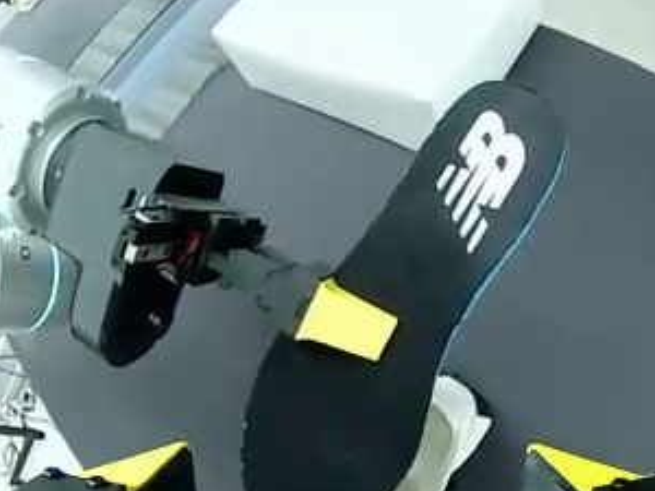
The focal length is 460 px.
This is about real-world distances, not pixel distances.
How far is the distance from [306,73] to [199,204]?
1.403 feet

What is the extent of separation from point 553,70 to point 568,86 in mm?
34

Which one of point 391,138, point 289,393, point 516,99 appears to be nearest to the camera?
point 516,99

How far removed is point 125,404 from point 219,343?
193 millimetres

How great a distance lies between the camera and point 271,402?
8.52 inches

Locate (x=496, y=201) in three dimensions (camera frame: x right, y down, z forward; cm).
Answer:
(7.2, -2.0, 18.7)

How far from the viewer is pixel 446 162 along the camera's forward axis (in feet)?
0.641

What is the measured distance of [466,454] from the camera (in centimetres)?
43.3

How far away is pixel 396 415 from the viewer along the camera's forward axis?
199 mm

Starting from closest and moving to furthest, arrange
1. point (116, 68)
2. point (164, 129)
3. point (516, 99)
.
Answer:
1. point (516, 99)
2. point (164, 129)
3. point (116, 68)

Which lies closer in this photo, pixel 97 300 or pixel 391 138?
pixel 97 300

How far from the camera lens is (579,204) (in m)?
0.494

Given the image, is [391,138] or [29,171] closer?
[29,171]

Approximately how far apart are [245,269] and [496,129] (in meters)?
0.126

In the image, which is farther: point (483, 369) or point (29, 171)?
point (483, 369)

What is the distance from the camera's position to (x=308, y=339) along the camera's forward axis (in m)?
0.210

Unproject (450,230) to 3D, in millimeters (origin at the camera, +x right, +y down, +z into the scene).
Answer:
(53, -7, 192)

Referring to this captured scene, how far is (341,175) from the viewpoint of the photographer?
618 mm

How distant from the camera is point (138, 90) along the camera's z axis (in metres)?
1.003

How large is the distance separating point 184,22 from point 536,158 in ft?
3.699

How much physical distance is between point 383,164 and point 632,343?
1.260 feet

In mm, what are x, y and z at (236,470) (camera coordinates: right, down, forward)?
(-118, 278, 518)

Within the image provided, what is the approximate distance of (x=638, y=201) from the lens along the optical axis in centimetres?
46.7
